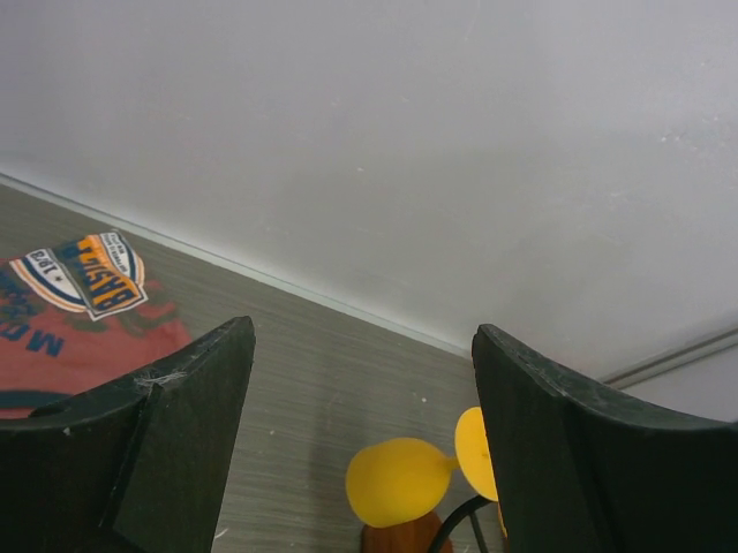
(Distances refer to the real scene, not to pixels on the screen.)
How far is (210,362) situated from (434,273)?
1.913ft

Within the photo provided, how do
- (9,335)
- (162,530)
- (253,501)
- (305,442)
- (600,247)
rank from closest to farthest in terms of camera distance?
(162,530) < (9,335) < (253,501) < (305,442) < (600,247)

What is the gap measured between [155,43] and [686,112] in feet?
1.760

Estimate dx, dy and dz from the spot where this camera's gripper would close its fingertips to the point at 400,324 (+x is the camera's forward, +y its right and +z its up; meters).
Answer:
(0.627, 0.056, -0.062)

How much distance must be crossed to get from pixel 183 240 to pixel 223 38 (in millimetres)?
296

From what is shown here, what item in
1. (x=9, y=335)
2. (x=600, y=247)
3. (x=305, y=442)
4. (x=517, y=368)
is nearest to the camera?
(x=517, y=368)

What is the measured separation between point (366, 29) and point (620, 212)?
392mm

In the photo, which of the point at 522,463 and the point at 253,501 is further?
the point at 253,501

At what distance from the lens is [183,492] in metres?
0.094

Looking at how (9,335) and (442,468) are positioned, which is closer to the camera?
(442,468)

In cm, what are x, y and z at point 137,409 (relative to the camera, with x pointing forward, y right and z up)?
(7.6, -3.9, -2.2)

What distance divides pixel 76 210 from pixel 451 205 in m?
0.482

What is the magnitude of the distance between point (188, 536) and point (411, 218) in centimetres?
52.0

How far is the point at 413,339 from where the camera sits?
791 mm

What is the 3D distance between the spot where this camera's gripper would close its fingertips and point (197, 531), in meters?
0.073

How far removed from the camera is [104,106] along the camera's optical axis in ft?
1.543

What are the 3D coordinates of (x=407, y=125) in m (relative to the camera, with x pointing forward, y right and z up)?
(0.485, 0.041, 0.165)

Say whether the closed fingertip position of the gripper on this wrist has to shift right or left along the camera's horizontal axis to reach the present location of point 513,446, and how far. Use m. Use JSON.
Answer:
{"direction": "right", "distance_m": 0.037}

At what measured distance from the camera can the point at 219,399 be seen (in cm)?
11.6

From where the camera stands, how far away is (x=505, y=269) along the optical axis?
2.173ft

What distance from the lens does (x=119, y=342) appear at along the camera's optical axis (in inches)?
19.59

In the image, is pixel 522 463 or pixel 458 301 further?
pixel 458 301

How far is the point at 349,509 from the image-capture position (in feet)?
1.832

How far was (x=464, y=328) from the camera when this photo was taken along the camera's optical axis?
786 millimetres

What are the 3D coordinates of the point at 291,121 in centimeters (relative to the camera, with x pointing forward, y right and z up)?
(48.3, -8.4, 16.8)

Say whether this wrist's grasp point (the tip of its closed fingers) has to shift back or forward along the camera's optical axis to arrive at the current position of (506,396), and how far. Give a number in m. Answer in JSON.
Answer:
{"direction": "back", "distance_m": 0.035}

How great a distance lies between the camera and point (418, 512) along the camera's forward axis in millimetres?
411
